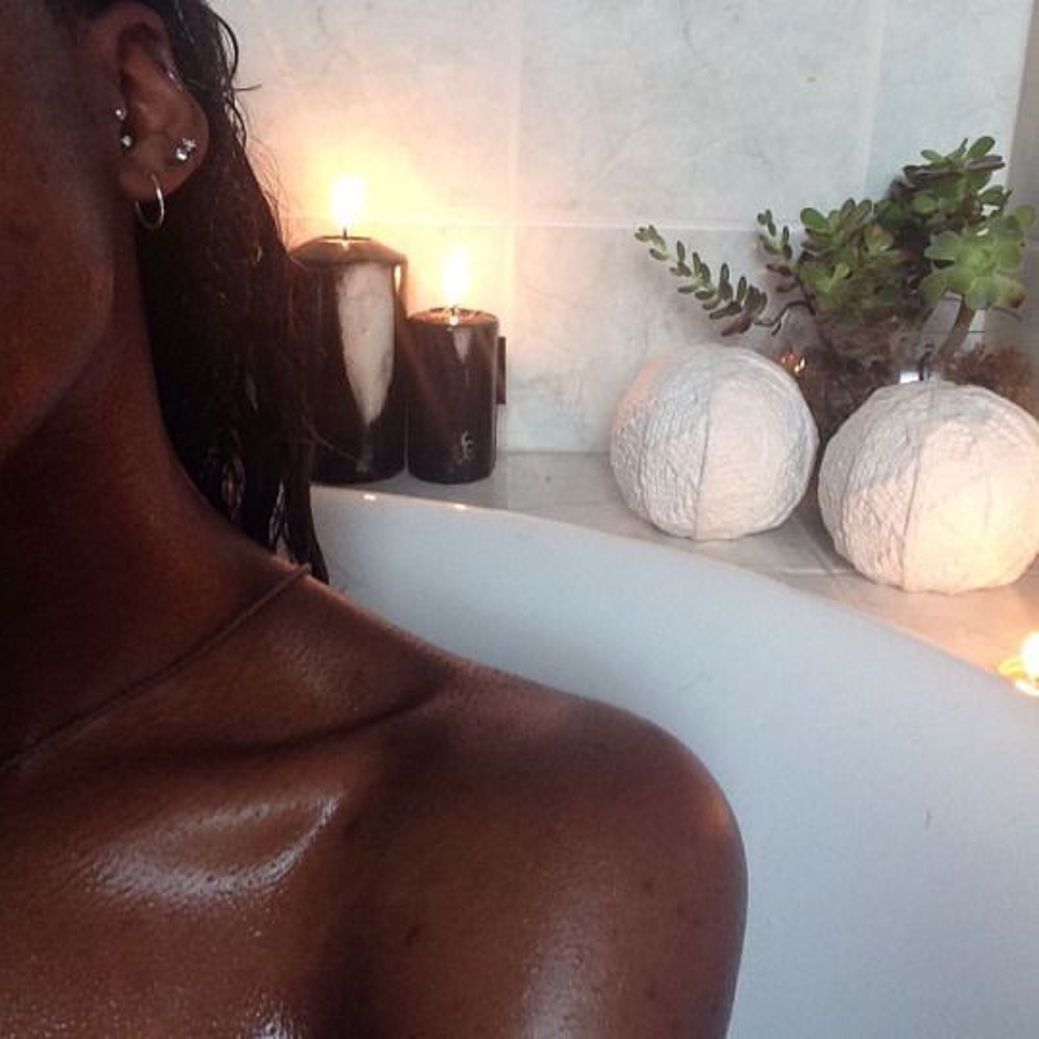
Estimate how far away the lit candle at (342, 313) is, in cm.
114.6
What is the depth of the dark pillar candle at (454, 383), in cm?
117.6
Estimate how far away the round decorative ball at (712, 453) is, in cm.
107.9
